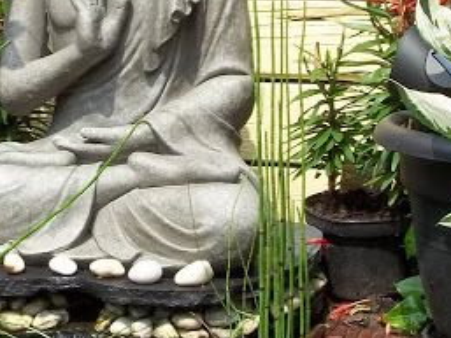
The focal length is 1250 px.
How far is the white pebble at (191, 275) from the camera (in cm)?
232.8
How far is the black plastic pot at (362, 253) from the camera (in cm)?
265.6
